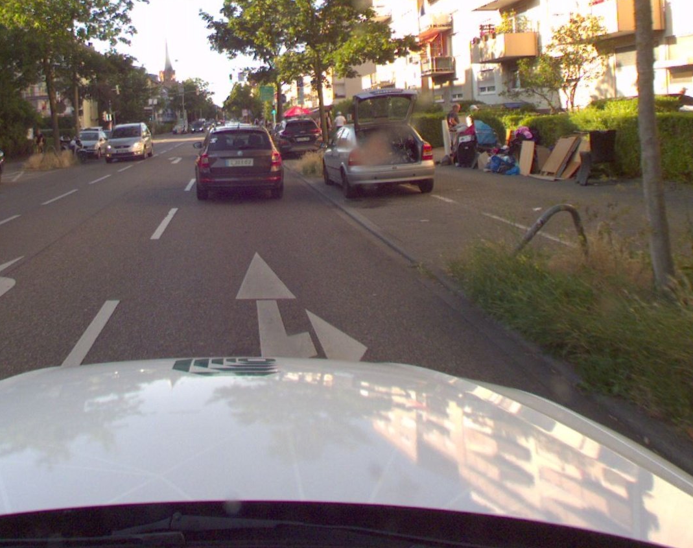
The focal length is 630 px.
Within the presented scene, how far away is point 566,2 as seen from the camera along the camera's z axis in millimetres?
27143

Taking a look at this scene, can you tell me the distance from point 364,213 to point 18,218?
19.2 ft

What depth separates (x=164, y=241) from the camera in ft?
26.1

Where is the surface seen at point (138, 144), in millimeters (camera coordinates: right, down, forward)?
(-9300, -5476, 26664)

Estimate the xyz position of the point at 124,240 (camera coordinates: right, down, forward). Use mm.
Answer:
(-2893, -366, 7932)

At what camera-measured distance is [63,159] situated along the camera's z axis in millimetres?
25202

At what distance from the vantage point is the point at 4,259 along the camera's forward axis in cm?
685

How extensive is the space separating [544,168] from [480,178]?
1284 millimetres

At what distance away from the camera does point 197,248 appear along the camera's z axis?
760 centimetres

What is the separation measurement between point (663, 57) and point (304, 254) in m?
19.5

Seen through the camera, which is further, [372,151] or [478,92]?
[478,92]

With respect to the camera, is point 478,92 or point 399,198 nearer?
point 399,198

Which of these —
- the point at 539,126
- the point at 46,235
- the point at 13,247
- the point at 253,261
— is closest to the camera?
the point at 253,261

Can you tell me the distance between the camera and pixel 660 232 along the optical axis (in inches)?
191

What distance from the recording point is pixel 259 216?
1000 centimetres

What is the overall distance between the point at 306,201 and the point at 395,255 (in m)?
4.82

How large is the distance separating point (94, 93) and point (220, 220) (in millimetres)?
42990

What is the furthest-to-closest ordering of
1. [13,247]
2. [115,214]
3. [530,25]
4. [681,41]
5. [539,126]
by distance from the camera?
[530,25]
[681,41]
[539,126]
[115,214]
[13,247]

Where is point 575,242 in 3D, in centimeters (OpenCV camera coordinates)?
(179, -30, 569)

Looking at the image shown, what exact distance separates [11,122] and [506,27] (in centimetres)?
2470

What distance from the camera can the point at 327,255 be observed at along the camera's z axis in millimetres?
7319

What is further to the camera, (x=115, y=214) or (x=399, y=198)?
(x=399, y=198)

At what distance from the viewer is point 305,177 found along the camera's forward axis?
657 inches
